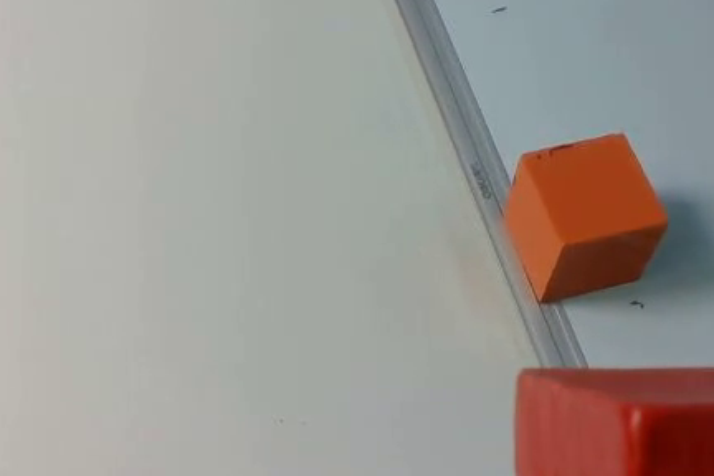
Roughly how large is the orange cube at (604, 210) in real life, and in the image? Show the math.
Real size ≈ 7.1 cm
Edges: (509, 235), (657, 197)
Size in the image = sqrt((657 - 509)^2 + (235 - 197)^2) = 153 px
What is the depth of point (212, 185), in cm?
48.8
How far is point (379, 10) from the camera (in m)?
0.555
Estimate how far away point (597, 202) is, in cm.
42.6
